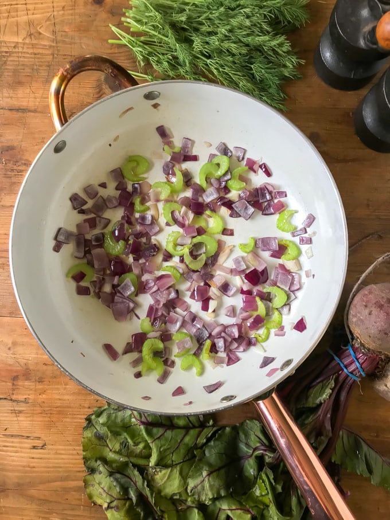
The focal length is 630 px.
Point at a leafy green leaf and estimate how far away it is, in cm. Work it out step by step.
Location: (229, 462)
Edges: (193, 496), (262, 430)
Apparent size = √((262 − 193)² + (496 − 430)²) = 95 px
True size ≈ 8.3 cm
Depth = focal length × true size / apparent size = 630 × 8.3 / 95 = 55.0 cm
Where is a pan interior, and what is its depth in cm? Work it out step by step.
Location: (106, 152)
Edges: (28, 324), (315, 150)
Apparent size = √((315 − 28)² + (324 − 150)²) = 336 px
True size ≈ 29.2 cm
Depth = focal length × true size / apparent size = 630 × 29.2 / 336 = 54.8 cm
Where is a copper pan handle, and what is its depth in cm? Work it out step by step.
Location: (75, 70)
Edges: (49, 101), (116, 63)
Apparent size = √((116 − 49)² + (101 − 63)²) = 77 px
True size ≈ 6.4 cm
Depth = focal length × true size / apparent size = 630 × 6.4 / 77 = 52.4 cm
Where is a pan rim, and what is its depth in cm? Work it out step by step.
Location: (229, 403)
Edges: (176, 414), (190, 82)
Apparent size = √((190 − 176)² + (414 − 82)²) = 332 px
True size ≈ 26.8 cm
Depth = focal length × true size / apparent size = 630 × 26.8 / 332 = 50.9 cm
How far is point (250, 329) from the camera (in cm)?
56.9
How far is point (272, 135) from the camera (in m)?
0.556
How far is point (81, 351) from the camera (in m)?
0.551
